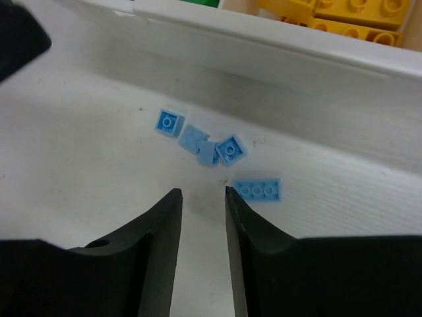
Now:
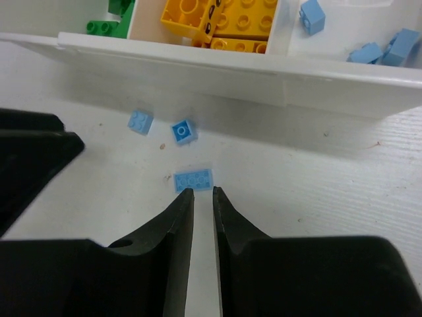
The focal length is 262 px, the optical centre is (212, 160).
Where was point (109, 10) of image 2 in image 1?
out of view
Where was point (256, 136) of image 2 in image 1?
[342, 145]
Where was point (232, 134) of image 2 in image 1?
[311, 139]
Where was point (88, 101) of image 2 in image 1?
[126, 79]
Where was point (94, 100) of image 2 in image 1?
[134, 79]
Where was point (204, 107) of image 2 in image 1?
[277, 103]
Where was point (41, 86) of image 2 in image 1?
[66, 55]
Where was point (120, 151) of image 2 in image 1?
[164, 144]
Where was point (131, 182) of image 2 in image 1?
[177, 182]
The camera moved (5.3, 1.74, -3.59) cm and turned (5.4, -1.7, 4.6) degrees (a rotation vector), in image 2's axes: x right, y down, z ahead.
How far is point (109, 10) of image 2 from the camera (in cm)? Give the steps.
Same point in image 1: out of view, so can't triangulate
Depth by eye ~ 23.4 cm
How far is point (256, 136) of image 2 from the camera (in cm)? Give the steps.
Same point in image 1: (342, 145)
Lens distortion: small
Without the rotation = (342, 145) rotated by (-5.4, 1.7, -4.6) degrees = (351, 159)
Disparity in x = 351 - 256 = 95 px
Pixels from centre = 351 - 212 = 139 px
Depth = (focal length * move right - pixels from centre * move ahead) / disparity = (262 * 5.3 - 139 * (-3.59)) / 95 = (1388.6 - (-499.01)) / 95 = 1887.61 / 95 = 19.9 cm
